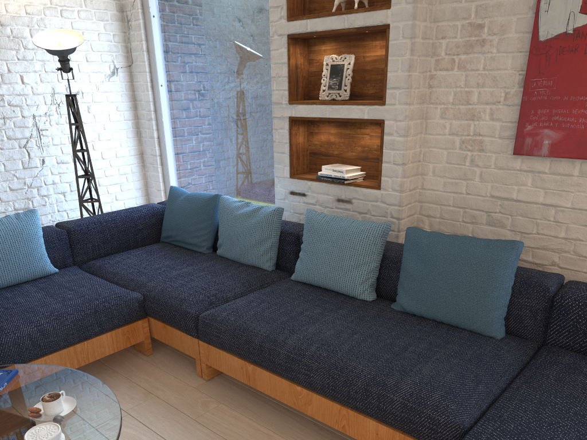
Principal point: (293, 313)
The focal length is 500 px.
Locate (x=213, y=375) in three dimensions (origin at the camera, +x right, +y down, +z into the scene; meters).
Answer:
(-0.43, 0.34, 2.70)

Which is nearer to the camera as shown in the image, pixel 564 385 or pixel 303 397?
pixel 564 385

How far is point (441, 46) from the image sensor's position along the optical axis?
2.51 m

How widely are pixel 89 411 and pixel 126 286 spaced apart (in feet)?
4.35

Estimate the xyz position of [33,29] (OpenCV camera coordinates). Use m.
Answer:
(-1.88, -2.06, 3.62)

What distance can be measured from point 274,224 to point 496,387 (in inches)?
63.3

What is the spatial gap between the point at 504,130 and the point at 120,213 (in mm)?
2467

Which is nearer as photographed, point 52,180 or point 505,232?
point 505,232

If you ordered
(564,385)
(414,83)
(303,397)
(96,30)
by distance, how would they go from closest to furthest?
(564,385) → (303,397) → (414,83) → (96,30)

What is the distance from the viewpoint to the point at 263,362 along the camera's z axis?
2262mm

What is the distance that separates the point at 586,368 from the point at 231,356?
4.99 ft

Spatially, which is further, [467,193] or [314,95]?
[314,95]

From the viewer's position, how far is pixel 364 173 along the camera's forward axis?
3.00 metres

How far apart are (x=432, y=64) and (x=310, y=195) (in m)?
1.00

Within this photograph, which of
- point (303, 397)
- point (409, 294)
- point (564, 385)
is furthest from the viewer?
point (409, 294)

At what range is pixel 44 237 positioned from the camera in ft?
10.1

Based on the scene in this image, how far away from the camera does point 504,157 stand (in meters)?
2.48

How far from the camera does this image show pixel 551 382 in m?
1.85

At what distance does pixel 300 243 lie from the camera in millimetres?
2973

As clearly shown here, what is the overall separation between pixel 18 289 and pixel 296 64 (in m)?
2.07

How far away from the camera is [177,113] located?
417 cm

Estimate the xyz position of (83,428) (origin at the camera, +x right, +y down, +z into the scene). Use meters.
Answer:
(-0.69, 0.38, 1.65)

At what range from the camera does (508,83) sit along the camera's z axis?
237 cm
